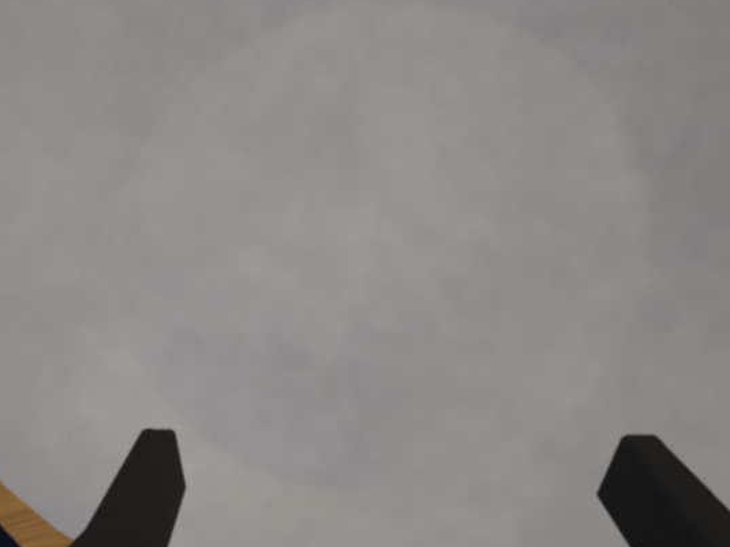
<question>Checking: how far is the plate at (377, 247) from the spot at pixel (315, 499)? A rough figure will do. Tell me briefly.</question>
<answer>approx 94 mm</answer>
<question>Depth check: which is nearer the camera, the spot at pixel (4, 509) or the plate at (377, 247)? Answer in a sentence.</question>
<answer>The plate at (377, 247) is nearer the lens.</answer>
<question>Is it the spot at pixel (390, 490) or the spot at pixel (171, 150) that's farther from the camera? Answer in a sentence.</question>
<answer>The spot at pixel (390, 490) is more distant.</answer>
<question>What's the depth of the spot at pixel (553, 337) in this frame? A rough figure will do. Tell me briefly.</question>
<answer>About 137 mm.</answer>
